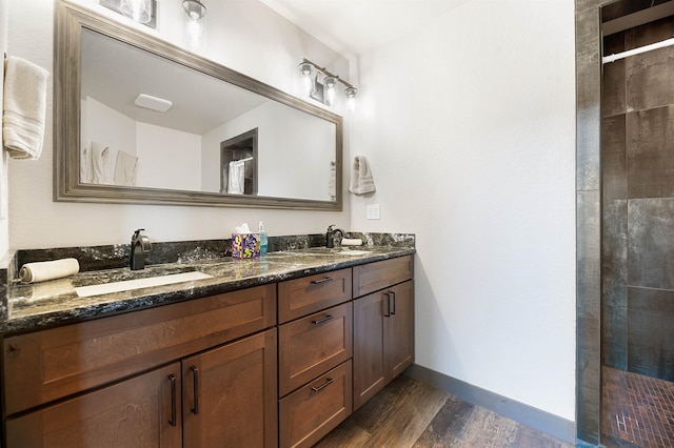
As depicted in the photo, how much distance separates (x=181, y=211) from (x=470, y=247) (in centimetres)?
165

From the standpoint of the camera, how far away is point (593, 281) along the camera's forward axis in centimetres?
142

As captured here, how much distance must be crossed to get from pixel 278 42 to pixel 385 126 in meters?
0.92

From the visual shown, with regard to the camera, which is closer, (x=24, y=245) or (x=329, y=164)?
(x=24, y=245)

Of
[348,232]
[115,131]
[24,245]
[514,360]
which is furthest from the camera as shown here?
[348,232]

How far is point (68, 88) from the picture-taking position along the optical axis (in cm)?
115

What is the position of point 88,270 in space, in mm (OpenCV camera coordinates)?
(-998, 189, 1182)

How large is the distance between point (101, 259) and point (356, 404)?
4.49 ft

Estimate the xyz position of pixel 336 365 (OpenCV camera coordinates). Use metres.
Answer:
(0.00, 0.68, 1.40)

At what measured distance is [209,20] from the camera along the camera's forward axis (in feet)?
5.14

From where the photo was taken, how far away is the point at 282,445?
1.15 meters

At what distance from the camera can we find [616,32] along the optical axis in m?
2.11

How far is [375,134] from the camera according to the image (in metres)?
2.27

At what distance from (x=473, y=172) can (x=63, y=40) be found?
2049 millimetres

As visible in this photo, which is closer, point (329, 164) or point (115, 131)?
point (115, 131)

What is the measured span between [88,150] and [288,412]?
4.38ft

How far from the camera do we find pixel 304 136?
2121mm

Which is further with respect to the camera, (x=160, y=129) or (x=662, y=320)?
(x=662, y=320)

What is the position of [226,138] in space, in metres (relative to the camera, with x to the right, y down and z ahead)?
(-0.61, -0.48, 1.64)

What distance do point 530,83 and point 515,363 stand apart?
5.13 feet

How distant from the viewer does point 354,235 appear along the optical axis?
7.88ft

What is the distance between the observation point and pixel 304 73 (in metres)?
2.04

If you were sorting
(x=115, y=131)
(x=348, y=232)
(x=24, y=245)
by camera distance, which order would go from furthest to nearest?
(x=348, y=232)
(x=115, y=131)
(x=24, y=245)
